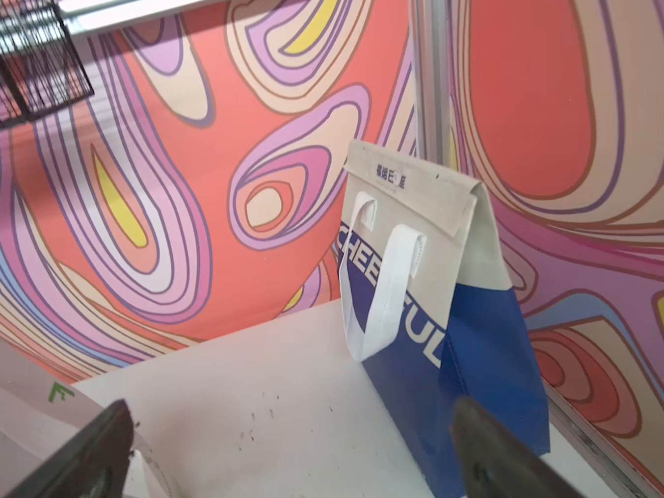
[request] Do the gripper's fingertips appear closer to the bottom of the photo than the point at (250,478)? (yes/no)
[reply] no
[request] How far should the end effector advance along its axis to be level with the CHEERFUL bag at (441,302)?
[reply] about 10.9 centimetres
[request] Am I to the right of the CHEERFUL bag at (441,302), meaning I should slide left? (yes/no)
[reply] no
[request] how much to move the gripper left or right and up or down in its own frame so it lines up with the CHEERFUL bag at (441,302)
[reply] right 9.4 centimetres and down 4.7 centimetres
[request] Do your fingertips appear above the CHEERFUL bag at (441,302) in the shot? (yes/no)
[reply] no
